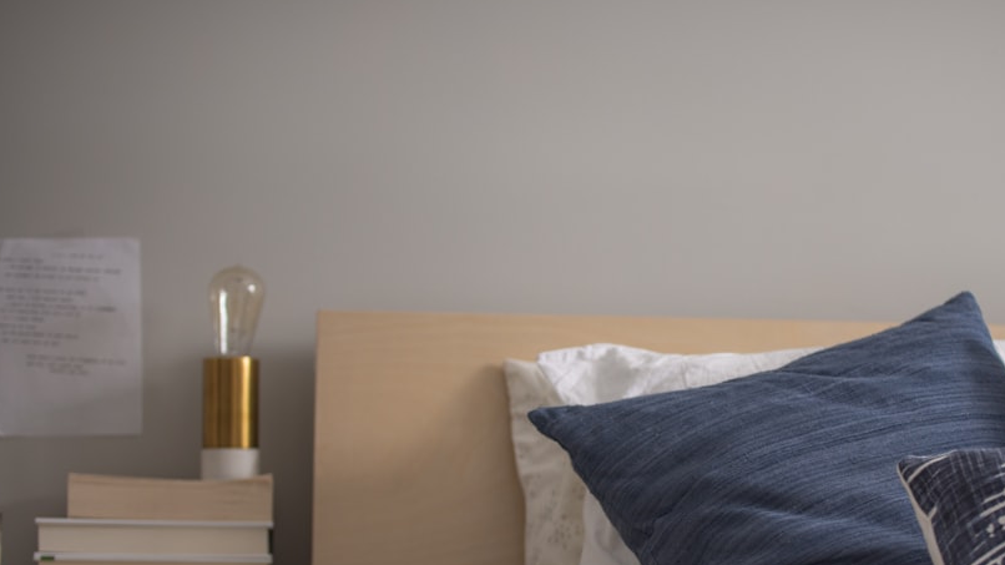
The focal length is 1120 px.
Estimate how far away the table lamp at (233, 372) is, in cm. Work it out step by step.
Opposite edges: (235, 266), (227, 479)
True span ≈ 31.9 cm
Span in pixels = √((235 − 227)² + (479 − 266)²) = 213 px
Depth = focal length × true span ÷ span in pixels = 1120 × 31.9 ÷ 213 = 167.7 cm
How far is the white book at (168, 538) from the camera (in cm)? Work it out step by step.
Opposite edges: (37, 535), (270, 540)
True span ≈ 32.8 cm
Span in pixels = √((270 − 37)² + (540 − 535)²) = 233 px
Depth = focal length × true span ÷ span in pixels = 1120 × 32.8 ÷ 233 = 157.7 cm
